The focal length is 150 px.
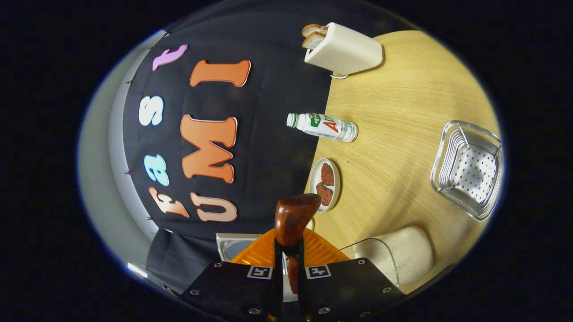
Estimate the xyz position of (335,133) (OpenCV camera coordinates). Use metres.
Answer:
(0.122, -0.088, 0.351)

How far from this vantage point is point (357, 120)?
0.367 metres

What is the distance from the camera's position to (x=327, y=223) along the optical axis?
49.6 centimetres

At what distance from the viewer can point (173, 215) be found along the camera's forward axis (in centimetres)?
83.7

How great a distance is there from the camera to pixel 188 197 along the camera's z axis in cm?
76.4

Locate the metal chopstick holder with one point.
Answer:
[470, 170]

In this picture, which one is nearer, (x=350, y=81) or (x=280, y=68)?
(x=350, y=81)

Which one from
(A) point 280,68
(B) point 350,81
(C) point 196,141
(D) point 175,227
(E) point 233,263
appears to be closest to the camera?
(E) point 233,263

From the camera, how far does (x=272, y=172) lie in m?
0.766

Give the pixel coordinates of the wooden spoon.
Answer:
[293,217]

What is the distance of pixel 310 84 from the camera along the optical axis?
56.9cm

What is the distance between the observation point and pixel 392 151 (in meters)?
0.239

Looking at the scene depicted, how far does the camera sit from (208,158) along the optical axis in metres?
0.659

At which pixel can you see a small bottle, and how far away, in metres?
(322,125), 0.334 metres

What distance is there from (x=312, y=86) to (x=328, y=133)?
1.287 ft

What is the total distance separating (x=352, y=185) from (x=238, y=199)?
68.6cm

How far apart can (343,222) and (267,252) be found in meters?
0.381

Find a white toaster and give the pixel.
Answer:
[344, 48]

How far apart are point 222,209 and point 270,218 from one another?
1.142 ft

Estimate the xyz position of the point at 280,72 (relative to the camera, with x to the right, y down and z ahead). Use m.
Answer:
(-0.031, -0.465, 0.523)

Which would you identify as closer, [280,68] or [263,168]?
[280,68]

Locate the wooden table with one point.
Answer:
(403, 103)
